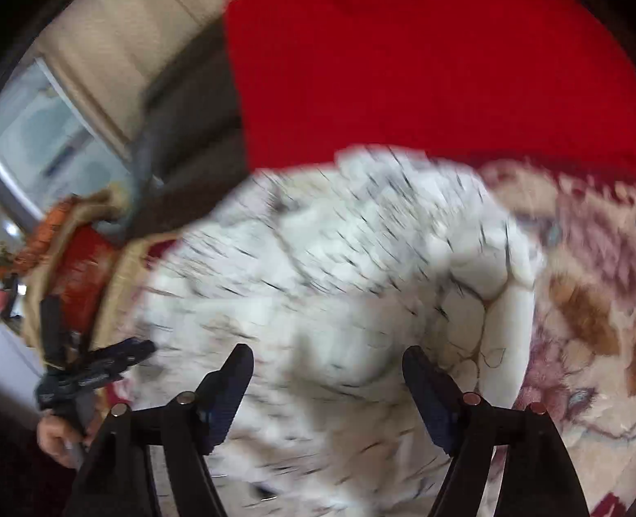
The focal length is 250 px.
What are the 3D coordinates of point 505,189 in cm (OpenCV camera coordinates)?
(18.8, -7.3, 19.4)

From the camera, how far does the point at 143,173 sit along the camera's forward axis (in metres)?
0.651

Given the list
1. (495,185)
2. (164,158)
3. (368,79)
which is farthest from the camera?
(164,158)

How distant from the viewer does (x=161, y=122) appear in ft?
1.687

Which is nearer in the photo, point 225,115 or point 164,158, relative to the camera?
point 225,115

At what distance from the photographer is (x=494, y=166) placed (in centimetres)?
22.6

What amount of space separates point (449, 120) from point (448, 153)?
46mm

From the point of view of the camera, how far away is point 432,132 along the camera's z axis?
0.273 m

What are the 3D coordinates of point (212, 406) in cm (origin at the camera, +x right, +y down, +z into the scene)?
(-3.5, 4.8, 6.7)

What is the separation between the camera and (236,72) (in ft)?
1.123

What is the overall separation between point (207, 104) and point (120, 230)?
0.528 metres

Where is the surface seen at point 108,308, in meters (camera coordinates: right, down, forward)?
(-0.572, 0.124, 0.497)

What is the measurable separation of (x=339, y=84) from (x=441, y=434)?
38.7 centimetres

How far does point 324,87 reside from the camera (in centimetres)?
30.6

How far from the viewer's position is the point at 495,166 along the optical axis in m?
0.225

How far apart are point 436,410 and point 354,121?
345 mm

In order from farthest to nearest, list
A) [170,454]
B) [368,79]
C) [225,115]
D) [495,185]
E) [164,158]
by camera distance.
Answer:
[164,158] > [225,115] > [368,79] > [495,185] > [170,454]

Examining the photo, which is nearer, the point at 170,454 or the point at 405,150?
the point at 170,454

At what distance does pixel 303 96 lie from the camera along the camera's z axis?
323 millimetres

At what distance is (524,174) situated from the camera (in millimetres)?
190

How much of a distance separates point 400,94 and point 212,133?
39.6cm

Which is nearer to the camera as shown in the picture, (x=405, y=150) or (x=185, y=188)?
(x=405, y=150)

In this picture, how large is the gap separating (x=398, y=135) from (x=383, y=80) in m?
0.083
